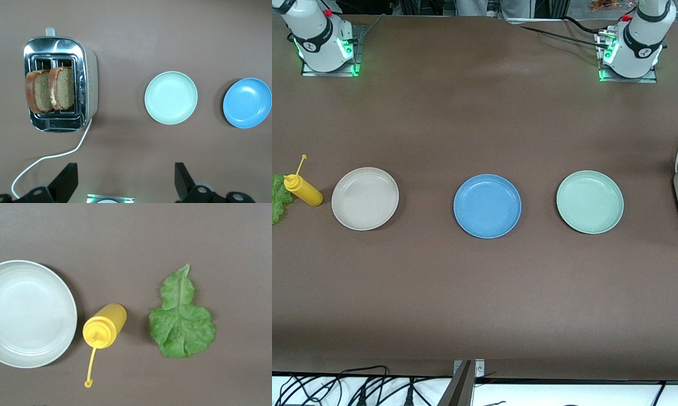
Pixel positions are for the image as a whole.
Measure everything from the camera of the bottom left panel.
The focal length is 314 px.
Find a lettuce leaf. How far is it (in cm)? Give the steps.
Location: (181, 317)
Endpoints: (163, 284), (193, 353)
Apparent size = √((193 − 163)² + (353 − 284)²) = 75 px
Actual size ≈ 14.0 cm
Distance from the camera = focal length × actual size / apparent size = 314 × 14.0 / 75 = 58.6 cm
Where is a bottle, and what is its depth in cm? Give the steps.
Location: (102, 330)
Endpoints: (82, 334), (106, 347)
Apparent size = √((106 − 82)² + (347 − 334)²) = 27 px
Actual size ≈ 3.8 cm
Distance from the camera = focal length × actual size / apparent size = 314 × 3.8 / 27 = 44.2 cm
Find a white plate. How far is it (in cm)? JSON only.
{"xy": [22, 313], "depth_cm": 57.9}
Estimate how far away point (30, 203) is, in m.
0.553
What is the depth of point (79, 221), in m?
0.556
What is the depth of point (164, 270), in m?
0.566
